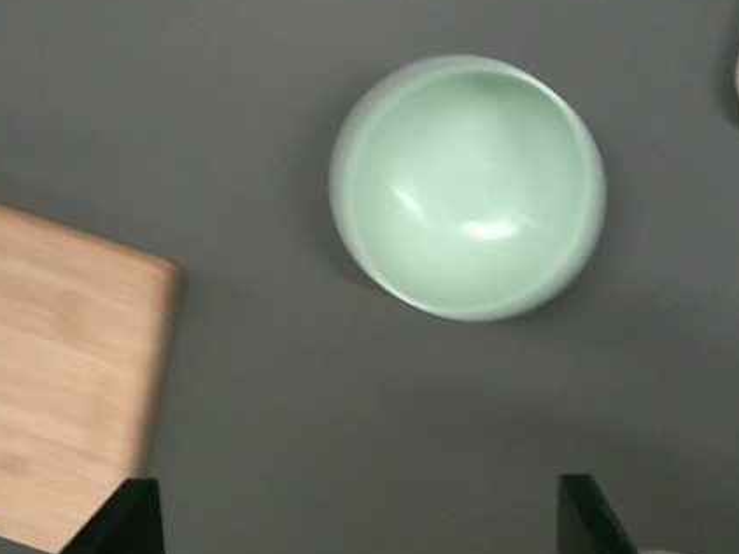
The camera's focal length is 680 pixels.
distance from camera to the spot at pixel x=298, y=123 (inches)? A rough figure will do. 16 in from the camera.
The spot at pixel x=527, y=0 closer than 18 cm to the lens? no
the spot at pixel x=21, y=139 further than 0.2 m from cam yes
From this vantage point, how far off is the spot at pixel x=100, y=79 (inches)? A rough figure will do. About 17 in from the camera.
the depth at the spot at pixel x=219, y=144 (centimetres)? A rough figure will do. The camera is 42 cm from the spot at pixel x=219, y=144.
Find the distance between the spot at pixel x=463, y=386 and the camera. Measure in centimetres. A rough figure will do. That's 44 cm.
